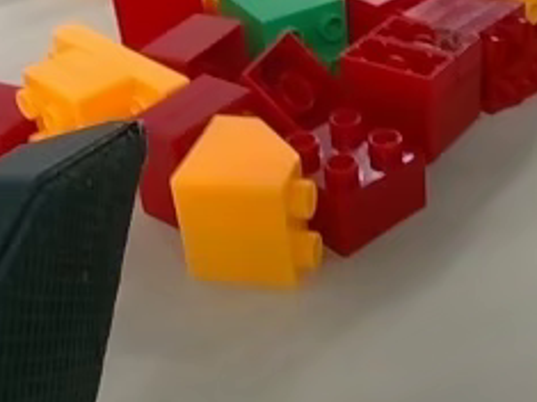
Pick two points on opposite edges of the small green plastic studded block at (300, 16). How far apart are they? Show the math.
Actual span ~ 4.2 cm
Edge pixels: (220, 4), (347, 23)
Span in the image = sqrt((347 - 220)**2 + (23 - 4)**2) = 128 px
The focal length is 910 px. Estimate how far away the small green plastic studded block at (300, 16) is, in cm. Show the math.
Distance from the camera = focal length * actual span / span in the image = 910 * 4.2 / 128 = 29.9 cm
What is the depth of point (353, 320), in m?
0.207
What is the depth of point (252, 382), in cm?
19.2
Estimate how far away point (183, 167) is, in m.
0.210
